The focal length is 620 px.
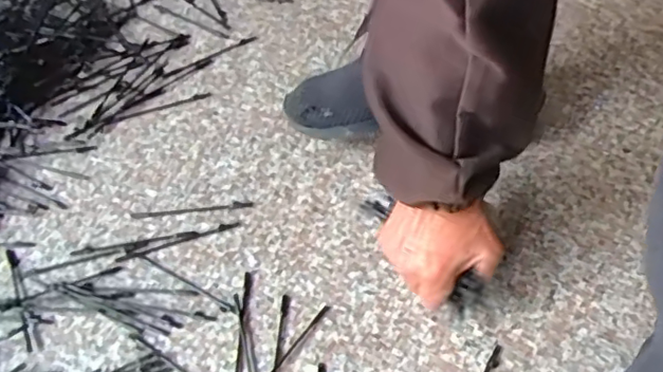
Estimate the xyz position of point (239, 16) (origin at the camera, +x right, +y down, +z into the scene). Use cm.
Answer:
(-11.0, -20.2, 76.1)

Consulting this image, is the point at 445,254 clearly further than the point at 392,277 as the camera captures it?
No

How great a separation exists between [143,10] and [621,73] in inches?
21.86

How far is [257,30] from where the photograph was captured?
29.37 inches

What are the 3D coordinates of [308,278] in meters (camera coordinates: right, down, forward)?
(-0.020, 0.083, 0.544)

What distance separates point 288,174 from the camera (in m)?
0.614

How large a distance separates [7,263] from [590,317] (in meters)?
0.521

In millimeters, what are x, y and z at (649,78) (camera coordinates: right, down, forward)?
(335, -112, 648)

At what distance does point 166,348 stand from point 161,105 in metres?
0.282

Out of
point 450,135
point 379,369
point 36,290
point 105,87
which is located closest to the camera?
point 450,135

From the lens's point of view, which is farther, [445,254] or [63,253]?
[63,253]

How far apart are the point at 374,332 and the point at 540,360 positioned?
0.136m

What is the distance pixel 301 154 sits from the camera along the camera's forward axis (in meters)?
0.628

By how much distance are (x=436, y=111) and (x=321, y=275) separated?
0.649ft

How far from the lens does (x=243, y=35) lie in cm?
74.3

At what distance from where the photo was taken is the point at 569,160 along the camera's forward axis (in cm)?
59.8

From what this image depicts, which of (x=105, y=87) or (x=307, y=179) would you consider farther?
(x=105, y=87)

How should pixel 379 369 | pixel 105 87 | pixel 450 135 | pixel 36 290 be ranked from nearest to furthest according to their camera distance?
pixel 450 135, pixel 379 369, pixel 36 290, pixel 105 87

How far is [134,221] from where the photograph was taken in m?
0.594

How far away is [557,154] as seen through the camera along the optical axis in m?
0.602

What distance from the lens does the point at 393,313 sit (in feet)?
1.701

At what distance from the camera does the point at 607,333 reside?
0.490 m

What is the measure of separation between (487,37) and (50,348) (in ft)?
1.409
